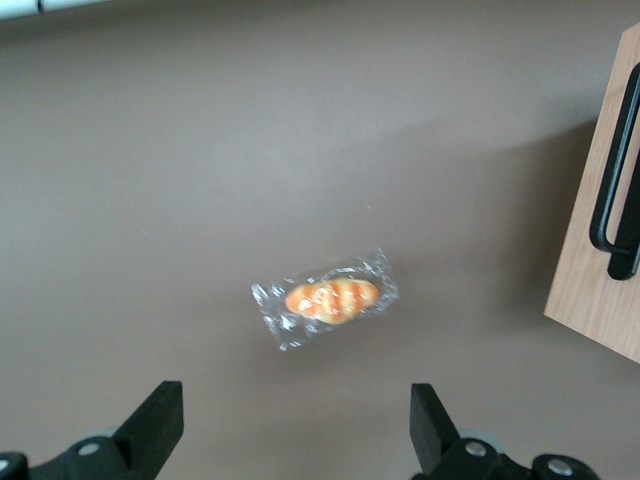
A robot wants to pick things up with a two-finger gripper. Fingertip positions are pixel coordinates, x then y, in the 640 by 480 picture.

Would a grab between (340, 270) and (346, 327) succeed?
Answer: Yes

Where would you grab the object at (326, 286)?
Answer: [[330, 272], [334, 330]]

